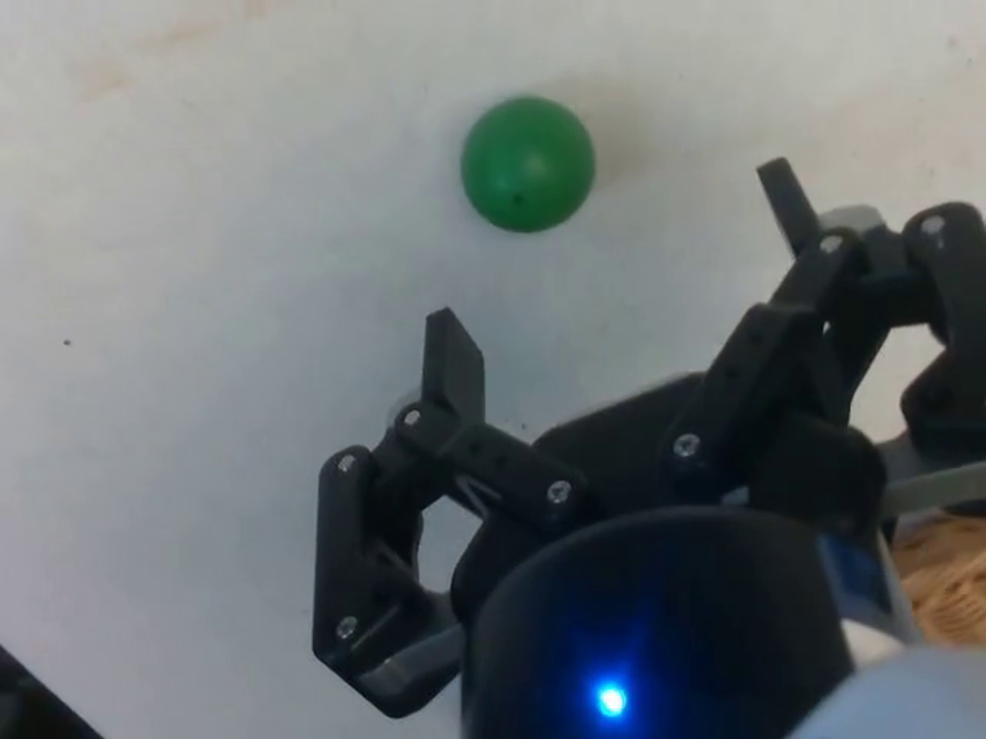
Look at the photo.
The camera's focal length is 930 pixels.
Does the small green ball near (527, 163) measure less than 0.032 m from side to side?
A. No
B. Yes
A
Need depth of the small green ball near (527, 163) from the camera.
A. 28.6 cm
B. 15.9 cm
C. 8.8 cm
A
